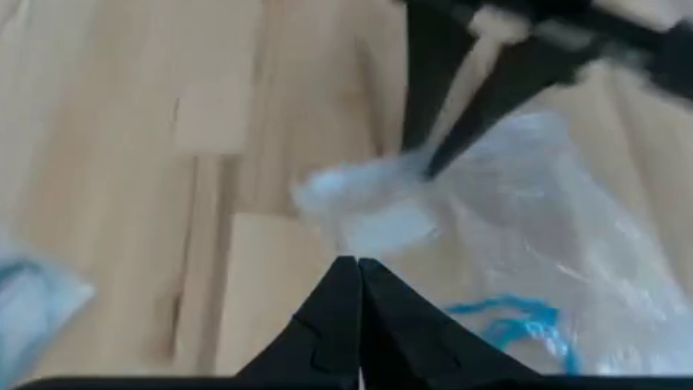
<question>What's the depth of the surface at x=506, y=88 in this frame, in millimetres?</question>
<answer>Depth: 198 millimetres.</answer>
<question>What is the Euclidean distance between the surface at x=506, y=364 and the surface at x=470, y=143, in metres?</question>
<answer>Best guess: 0.165 metres.</answer>
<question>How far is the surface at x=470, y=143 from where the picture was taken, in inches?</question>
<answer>Roughly 8.5 inches.</answer>
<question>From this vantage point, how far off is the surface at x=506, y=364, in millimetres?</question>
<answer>It's about 61 millimetres away.</answer>
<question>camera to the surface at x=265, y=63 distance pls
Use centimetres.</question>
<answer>Approximately 25.5 centimetres.</answer>
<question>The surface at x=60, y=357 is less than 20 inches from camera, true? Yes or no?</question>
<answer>Yes</answer>
